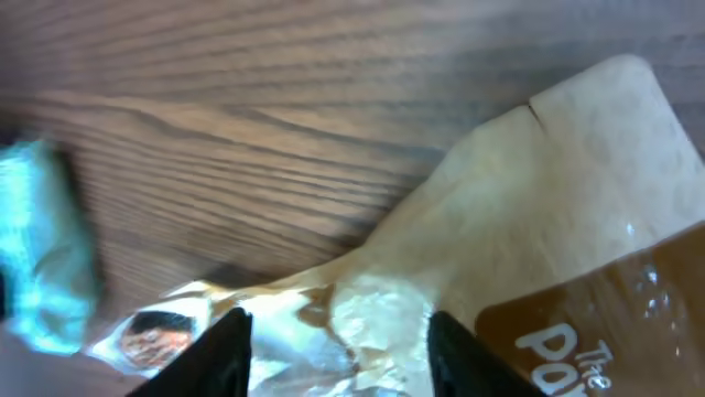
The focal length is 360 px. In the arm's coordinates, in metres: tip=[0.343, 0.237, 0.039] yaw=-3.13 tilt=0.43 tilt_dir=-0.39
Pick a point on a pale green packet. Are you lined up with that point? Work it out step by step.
Pale green packet: pixel (47, 254)
Spot straight below the gripper: (366, 303)
Gap right in the image ≈ -0.189 m
Gap up in the image ≈ -0.024 m, ignoring height (the point only appears above the landing spot because of the viewpoint)
Image right, in the arm's axes = (cos(yaw), sin(yaw)) = (cos(-3.13), sin(-3.13)) = (-1.000, -0.012)
Image up, in the arm's axes = (-sin(yaw), cos(yaw)) = (0.012, -1.000)
Move = gap right × image right + gap up × image up = -0.189 × (-1.000, -0.012) + (-0.024) × (0.012, -1.000) = (0.189, 0.026) m
Goal = tip + move = (0.343, 0.237) + (0.189, 0.026) = (0.532, 0.263) m
Length of the move = √(0.189² + 0.026²) = 0.191 m
Lined up (within 0.02 m)? 0.191 ≥ 0.02, so no
